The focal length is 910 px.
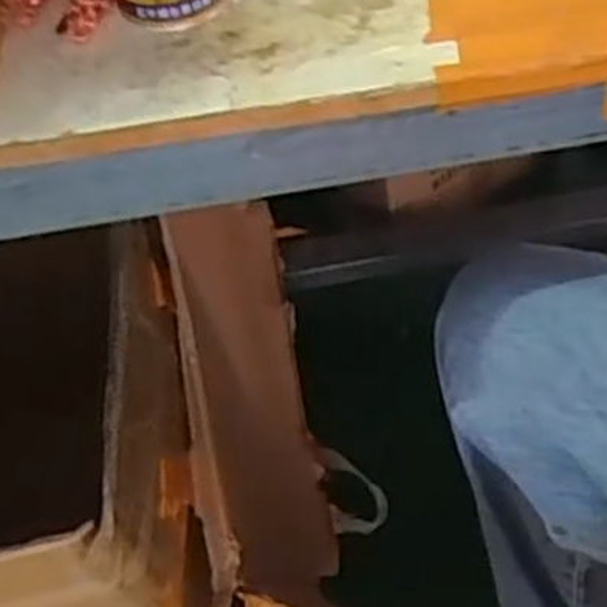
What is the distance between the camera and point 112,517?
0.613 meters

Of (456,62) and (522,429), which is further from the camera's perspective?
(522,429)

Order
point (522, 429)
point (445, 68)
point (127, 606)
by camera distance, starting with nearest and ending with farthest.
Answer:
point (445, 68) → point (522, 429) → point (127, 606)

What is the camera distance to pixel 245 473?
98.4cm

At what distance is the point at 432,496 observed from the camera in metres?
1.056

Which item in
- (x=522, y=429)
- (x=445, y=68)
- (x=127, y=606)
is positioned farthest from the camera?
(x=127, y=606)

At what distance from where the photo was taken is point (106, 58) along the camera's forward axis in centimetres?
50.9

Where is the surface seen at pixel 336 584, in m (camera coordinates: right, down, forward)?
(0.038, 0.309, 0.992)

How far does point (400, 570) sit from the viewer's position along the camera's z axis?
1.007m

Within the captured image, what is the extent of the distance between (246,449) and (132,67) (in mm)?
564

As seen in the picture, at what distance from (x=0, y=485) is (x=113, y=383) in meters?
0.201

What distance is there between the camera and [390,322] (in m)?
1.124

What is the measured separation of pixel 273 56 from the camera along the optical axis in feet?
1.620

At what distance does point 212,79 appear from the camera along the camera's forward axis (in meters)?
0.484

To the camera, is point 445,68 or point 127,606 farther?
point 127,606

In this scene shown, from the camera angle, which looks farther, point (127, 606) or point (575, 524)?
point (127, 606)

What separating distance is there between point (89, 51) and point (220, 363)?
1.743 ft

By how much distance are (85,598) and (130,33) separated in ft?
1.223

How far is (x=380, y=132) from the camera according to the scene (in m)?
0.501

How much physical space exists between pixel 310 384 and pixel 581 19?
0.698 m

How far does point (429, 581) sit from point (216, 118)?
2.273 ft

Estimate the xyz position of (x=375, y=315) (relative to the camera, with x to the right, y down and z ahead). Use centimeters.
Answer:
(9.1, 1.5, 112.4)

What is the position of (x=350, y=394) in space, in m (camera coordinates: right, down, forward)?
(0.059, 0.111, 1.110)
